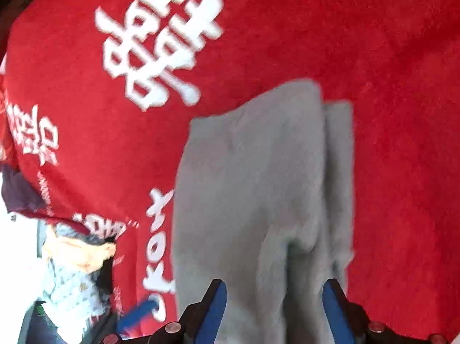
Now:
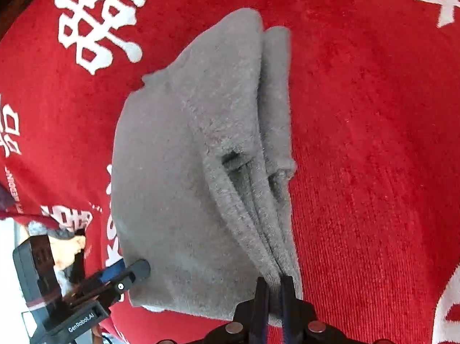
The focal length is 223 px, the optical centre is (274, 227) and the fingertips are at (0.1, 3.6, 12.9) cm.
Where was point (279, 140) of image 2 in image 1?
[343, 233]
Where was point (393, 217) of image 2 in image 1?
[417, 298]
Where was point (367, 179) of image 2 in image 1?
[404, 268]
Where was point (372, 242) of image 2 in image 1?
[399, 316]
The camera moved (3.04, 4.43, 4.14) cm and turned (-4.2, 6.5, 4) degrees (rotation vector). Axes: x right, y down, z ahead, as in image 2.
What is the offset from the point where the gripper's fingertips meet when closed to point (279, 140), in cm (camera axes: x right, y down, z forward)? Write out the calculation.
In image 1: (343, 233)
Lens distortion: small
Without the rotation = (343, 233) rotated by (4.2, -6.5, -4) degrees = (316, 213)
Parallax in y = 213 - 140 = 73 px
Pixels from centre = 213 - 227 = -14 px
Depth = (focal length * move down - pixels from centre * move ahead) / parallax = (223 * 4.43 - (-14) * 4.14) / 73 = (987.89 - (-57.96)) / 73 = 1045.85 / 73 = 14.3 cm
Right of the camera ≈ 0.4 cm
Down from the camera ≈ -6.0 cm
From the fingertips = (right, down, depth) - fingertips = (0.4, -6.0, 14.3) - (0.1, 3.6, 12.9) = (0.3, -9.6, 1.4) cm
Is that point where the fingertips would close? no
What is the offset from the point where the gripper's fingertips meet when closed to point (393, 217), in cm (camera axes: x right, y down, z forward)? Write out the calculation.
In image 1: (417, 298)
Lens distortion: too large to triangulate
Depth ≈ 11.9 cm
Right of the camera ≈ 7.1 cm
Down from the camera ≈ -0.6 cm
From the fingertips = (right, down, depth) - fingertips = (7.1, -0.6, 11.9) - (0.1, 3.6, 12.9) = (7.0, -4.2, -1.0) cm
Is that point where the fingertips would close? no
